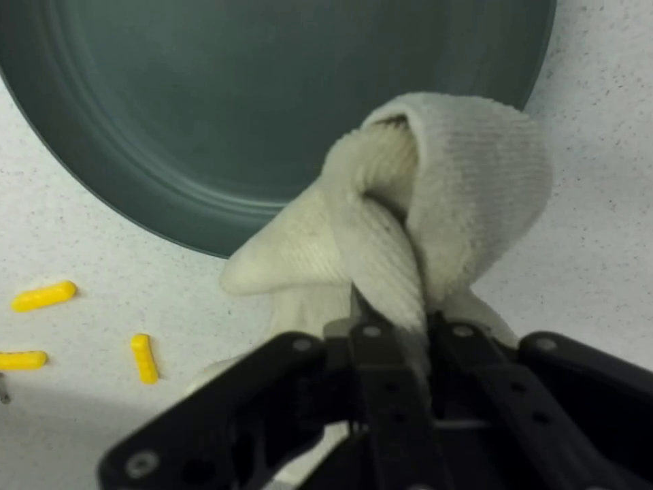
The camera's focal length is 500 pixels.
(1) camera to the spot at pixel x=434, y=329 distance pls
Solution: about 13.4 centimeters
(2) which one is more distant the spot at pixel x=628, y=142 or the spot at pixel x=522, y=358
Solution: the spot at pixel x=628, y=142
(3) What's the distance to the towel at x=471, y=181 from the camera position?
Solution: about 13.8 centimeters
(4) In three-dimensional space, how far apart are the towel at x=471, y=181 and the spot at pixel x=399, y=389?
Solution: about 6.6 centimeters
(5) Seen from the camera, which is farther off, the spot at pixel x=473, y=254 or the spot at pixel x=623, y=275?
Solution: the spot at pixel x=623, y=275
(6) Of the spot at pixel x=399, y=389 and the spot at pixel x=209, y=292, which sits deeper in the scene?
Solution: the spot at pixel x=209, y=292
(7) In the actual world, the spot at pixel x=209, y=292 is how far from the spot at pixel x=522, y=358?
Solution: about 27.8 centimeters
